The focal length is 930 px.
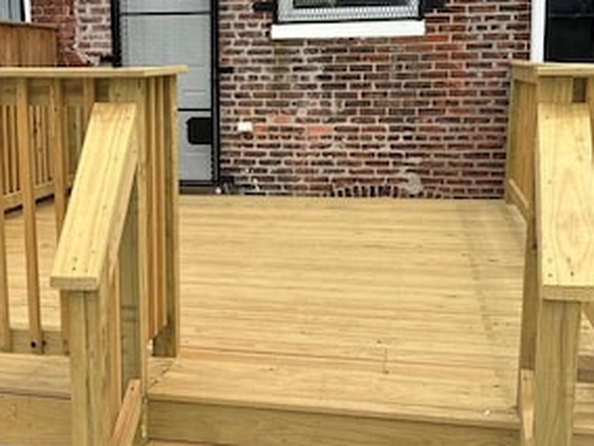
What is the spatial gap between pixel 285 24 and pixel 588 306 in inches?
155

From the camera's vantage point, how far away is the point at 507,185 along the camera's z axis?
21.5 feet

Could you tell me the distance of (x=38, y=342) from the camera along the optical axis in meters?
2.97

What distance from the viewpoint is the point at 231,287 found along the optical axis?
4.20 metres

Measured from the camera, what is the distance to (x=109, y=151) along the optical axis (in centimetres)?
260

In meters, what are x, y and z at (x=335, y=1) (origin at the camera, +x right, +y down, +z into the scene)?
(0.27, -1.59, 6.70)

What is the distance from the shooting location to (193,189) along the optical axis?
7.03 m

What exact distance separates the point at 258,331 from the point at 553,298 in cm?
152

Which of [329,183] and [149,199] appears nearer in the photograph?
[149,199]

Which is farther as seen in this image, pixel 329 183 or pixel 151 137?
pixel 329 183

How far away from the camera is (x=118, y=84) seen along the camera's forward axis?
8.98 ft

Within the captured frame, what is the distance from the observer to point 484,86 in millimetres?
6638

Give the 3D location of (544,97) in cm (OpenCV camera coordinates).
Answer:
(69, -35, 268)

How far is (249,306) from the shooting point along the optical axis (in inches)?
154

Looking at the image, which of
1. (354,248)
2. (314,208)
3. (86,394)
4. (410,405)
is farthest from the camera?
(314,208)

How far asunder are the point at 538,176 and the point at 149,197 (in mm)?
1220

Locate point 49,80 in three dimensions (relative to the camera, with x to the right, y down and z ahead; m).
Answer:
(-0.75, -0.43, 2.76)

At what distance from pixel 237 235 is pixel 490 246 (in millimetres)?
1406

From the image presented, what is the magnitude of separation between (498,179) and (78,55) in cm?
326

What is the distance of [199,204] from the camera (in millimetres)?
6368

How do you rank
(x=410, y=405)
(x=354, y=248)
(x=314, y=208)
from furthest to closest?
(x=314, y=208) > (x=354, y=248) > (x=410, y=405)

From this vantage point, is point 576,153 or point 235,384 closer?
point 576,153

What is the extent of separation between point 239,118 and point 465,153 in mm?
1652
